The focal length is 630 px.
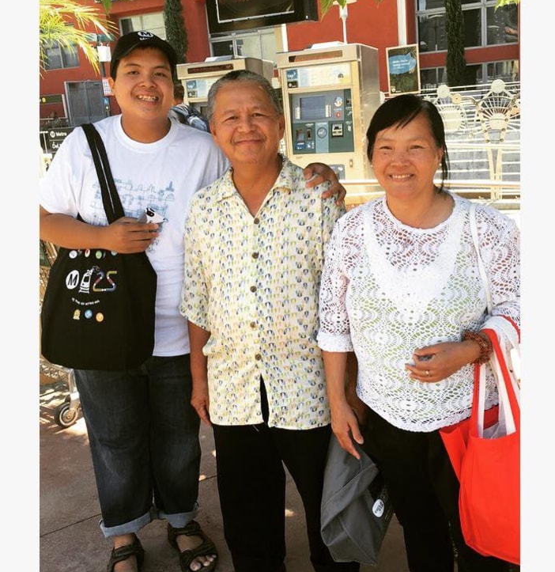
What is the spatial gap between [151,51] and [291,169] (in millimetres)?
785

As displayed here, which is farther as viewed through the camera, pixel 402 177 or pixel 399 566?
pixel 399 566

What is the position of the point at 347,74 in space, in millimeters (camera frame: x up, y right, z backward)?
(2611, 865, -7794)

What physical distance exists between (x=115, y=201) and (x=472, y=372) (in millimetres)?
1539

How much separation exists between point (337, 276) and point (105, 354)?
1.04 metres

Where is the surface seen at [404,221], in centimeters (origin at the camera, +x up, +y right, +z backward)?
(23, 45, -222)

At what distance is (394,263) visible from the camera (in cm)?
217

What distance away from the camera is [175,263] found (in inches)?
106

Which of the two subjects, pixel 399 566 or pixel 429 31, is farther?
pixel 429 31

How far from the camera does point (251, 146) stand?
235 cm

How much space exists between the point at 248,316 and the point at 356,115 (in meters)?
6.07

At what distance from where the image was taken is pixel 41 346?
8.85ft

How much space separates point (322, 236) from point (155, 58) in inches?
40.9

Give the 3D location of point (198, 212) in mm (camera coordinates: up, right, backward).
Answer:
(293, -313, -2515)

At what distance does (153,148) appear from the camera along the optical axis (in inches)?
105

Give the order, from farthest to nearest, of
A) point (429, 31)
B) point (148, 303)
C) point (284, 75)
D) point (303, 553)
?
point (429, 31), point (284, 75), point (303, 553), point (148, 303)

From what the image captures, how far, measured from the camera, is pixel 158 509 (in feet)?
10.5

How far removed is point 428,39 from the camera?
19799 millimetres

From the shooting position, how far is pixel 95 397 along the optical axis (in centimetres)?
286

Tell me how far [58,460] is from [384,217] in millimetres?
3122

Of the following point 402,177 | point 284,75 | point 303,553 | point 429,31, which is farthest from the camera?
point 429,31

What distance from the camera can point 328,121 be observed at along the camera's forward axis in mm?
8177
